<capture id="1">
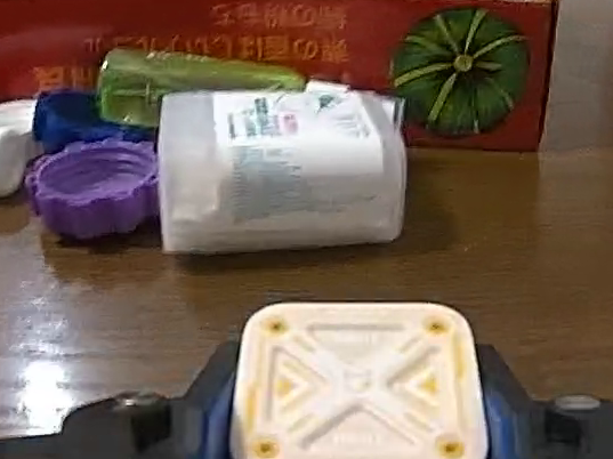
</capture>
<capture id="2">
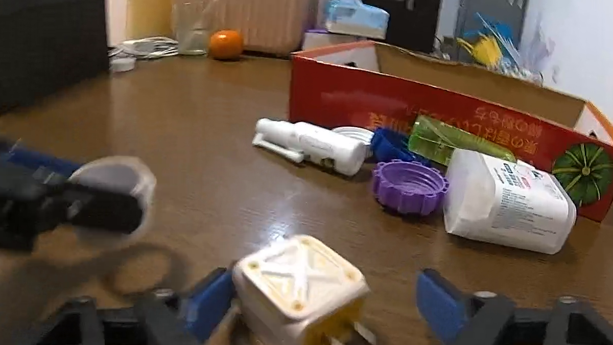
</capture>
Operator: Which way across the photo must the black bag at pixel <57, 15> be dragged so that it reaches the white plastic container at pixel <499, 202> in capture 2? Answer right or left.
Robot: right
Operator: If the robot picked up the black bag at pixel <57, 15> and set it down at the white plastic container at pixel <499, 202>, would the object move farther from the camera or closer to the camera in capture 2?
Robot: closer
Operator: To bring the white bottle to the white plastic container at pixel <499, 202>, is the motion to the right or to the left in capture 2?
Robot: right
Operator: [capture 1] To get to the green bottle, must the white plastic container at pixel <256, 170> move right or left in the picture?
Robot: left
